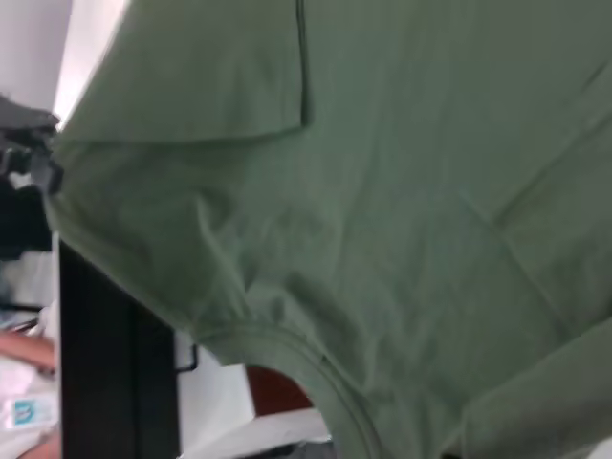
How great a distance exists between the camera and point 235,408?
628 mm

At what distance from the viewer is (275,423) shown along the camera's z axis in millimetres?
653

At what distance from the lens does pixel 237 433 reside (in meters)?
0.663

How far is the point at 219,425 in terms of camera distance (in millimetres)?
649

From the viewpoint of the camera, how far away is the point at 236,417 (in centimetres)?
62.7

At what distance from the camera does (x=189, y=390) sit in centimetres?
69.5

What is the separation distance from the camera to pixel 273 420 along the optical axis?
2.085 feet

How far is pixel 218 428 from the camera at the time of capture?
651mm

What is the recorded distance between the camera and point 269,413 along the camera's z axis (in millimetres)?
615

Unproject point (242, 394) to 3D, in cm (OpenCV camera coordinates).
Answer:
(-7.4, 17.5, 61.9)
